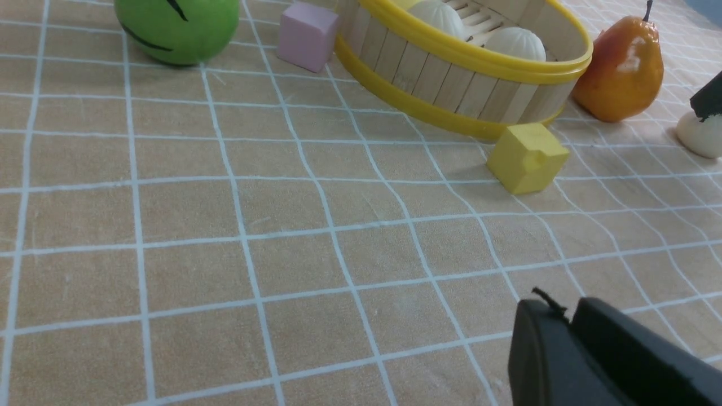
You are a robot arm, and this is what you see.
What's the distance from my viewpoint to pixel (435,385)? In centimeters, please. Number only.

23.2

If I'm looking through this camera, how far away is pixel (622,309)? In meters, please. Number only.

0.303

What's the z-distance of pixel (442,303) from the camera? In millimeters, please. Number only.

267

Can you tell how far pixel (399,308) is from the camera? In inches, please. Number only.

10.1

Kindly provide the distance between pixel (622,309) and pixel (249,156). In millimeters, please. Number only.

238

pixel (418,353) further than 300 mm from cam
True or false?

False.

